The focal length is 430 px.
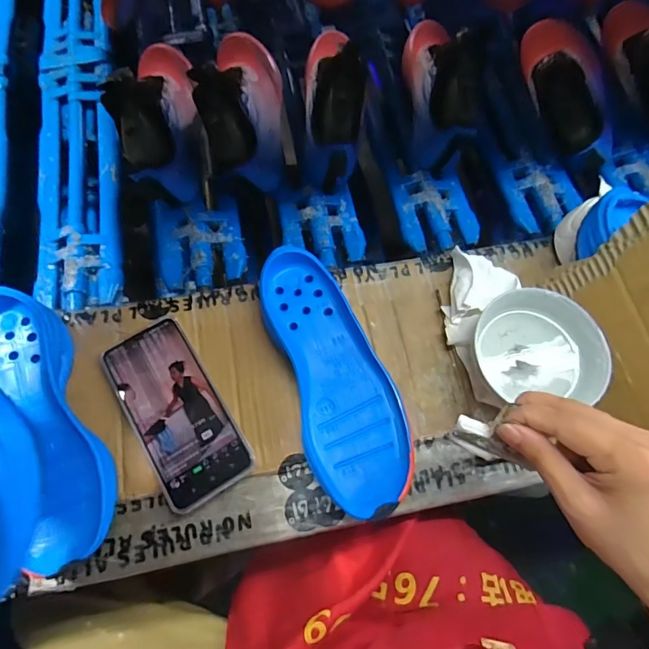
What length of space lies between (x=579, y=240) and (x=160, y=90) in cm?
46.3

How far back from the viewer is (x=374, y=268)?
0.452 meters

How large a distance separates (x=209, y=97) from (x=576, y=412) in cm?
45.6

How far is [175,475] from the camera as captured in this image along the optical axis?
14.21 inches

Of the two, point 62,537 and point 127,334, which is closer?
point 62,537

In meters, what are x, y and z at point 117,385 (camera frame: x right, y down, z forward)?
(-0.184, 0.054, 0.386)

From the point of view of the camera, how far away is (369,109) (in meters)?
0.577

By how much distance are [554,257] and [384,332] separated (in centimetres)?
20.3

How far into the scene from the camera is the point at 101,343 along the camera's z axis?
0.410 m

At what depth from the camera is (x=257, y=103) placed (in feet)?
1.660

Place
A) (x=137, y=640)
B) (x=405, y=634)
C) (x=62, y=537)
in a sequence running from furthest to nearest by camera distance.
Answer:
(x=137, y=640) > (x=405, y=634) > (x=62, y=537)

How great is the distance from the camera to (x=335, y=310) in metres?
0.406

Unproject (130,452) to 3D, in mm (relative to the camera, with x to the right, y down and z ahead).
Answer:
(-172, 114, 387)

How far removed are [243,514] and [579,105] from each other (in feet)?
1.932

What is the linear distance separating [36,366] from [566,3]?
849 mm

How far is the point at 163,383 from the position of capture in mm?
388

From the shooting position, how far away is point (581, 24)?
64.0 centimetres

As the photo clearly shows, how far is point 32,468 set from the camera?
0.696ft

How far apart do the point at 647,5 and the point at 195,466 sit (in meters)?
0.862

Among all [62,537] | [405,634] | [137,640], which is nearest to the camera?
[62,537]

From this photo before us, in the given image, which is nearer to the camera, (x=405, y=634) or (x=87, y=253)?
(x=405, y=634)

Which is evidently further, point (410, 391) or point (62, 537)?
point (410, 391)

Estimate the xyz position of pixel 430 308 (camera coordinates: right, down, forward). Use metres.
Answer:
(0.107, -0.016, 0.437)
